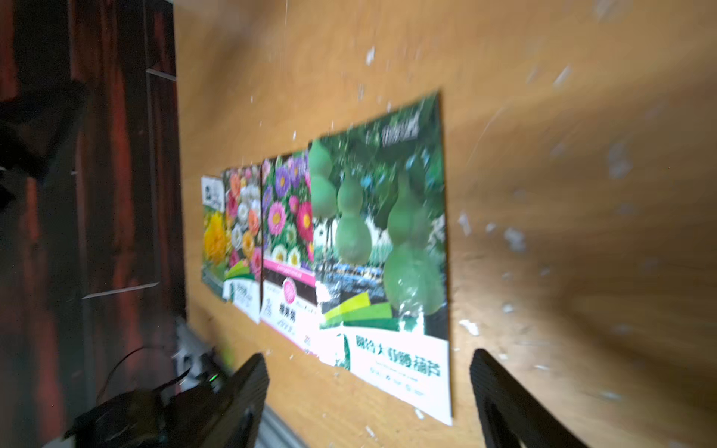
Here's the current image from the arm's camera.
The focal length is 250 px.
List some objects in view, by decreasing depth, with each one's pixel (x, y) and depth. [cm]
colorful flower seed packet: [215, 239]; 40.4 cm
colorful flower seed packet: [242, 288]; 33.8 cm
colorful flower seed packet: [289, 306]; 25.8 cm
colorful flower seed packet: [379, 264]; 17.5 cm

